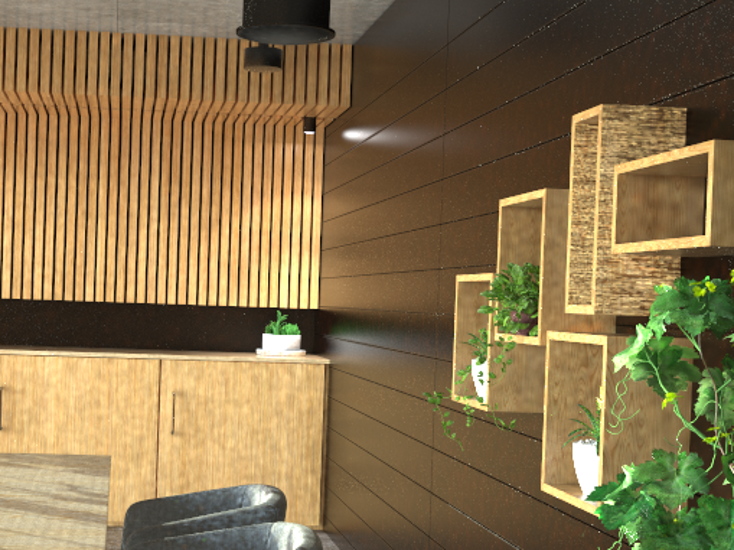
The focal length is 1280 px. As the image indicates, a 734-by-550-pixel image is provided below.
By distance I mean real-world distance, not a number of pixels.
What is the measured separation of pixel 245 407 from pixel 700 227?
6.17 metres

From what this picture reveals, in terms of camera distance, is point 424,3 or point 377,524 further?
point 377,524

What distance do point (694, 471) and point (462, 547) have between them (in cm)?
393

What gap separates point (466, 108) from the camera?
236 inches

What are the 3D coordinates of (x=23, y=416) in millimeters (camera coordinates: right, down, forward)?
(-2483, 1024, 9055)

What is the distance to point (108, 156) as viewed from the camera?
999 cm

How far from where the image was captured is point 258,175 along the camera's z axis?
1001 centimetres

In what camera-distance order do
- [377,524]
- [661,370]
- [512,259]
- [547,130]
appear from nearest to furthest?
1. [661,370]
2. [512,259]
3. [547,130]
4. [377,524]

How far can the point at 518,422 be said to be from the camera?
5.04 meters

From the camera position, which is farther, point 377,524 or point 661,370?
point 377,524

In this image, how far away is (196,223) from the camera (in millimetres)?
9920

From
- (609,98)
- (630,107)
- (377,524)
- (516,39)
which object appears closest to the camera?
(630,107)

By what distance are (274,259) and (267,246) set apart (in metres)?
0.12

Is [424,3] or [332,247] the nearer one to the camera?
[424,3]

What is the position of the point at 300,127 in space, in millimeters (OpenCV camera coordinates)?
(-524, -1154, 10085)

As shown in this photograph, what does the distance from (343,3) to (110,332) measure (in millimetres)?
3561

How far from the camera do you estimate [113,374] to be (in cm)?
918

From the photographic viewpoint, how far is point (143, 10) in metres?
8.04

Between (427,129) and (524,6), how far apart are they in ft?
5.21

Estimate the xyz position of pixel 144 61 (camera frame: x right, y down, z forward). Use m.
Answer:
(-1.63, -1.57, 9.32)

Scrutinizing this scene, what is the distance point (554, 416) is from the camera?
399 centimetres

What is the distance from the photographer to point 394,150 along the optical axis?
7511mm

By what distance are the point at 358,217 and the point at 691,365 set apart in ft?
20.8
